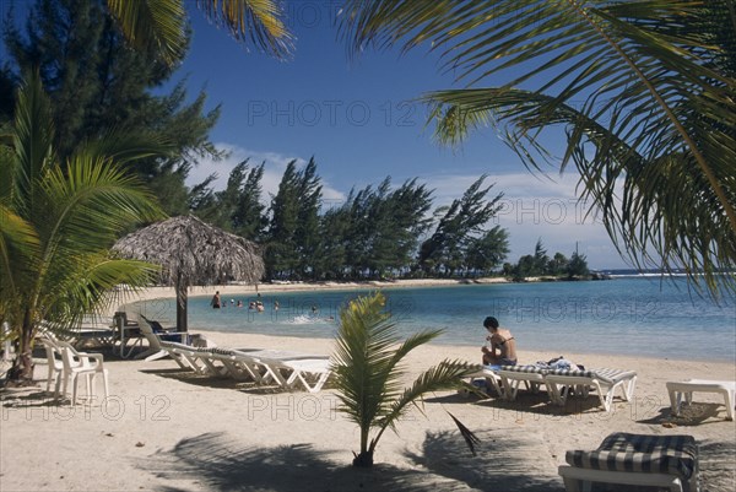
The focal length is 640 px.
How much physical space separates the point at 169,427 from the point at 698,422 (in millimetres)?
5140

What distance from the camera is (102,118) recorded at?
51.4 ft

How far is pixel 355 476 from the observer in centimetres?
443

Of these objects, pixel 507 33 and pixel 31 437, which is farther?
pixel 31 437

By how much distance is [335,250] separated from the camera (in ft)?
204

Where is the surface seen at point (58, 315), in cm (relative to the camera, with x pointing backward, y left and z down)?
(-692, 337, 76)

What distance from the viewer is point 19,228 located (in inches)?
241

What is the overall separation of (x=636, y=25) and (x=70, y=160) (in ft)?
21.9

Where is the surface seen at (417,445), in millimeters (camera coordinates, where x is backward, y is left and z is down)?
(-5418, -423, 1702)

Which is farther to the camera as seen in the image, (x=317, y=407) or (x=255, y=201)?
(x=255, y=201)

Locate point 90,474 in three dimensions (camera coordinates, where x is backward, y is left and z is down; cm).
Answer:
(-434, 189, 156)

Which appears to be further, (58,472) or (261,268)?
(261,268)

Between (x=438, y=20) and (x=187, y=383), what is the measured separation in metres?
7.41

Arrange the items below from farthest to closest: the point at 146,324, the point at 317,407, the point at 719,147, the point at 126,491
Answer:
the point at 146,324, the point at 317,407, the point at 126,491, the point at 719,147

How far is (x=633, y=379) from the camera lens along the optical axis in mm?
7785

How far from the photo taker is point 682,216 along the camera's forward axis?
3.62 metres

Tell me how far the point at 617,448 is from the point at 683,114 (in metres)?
2.11

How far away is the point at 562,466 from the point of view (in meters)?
3.89

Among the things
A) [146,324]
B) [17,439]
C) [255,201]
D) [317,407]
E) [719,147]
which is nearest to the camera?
[719,147]

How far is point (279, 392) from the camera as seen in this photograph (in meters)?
8.01

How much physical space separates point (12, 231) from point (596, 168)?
540 centimetres

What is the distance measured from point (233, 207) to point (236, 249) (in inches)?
1330

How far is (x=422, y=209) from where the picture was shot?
226ft
